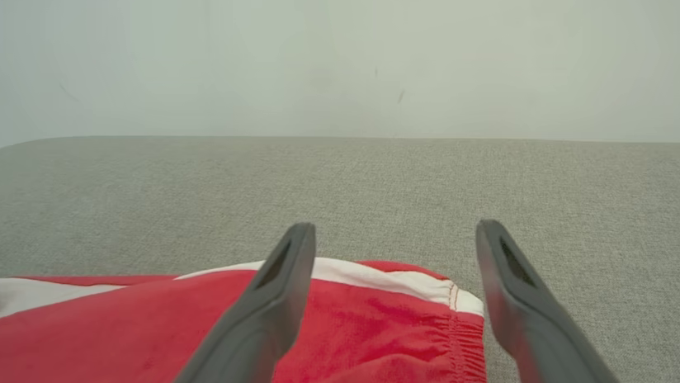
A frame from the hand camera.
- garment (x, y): (377,341)
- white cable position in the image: Not found
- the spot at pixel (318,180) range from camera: 35.7 centimetres
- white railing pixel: Not visible
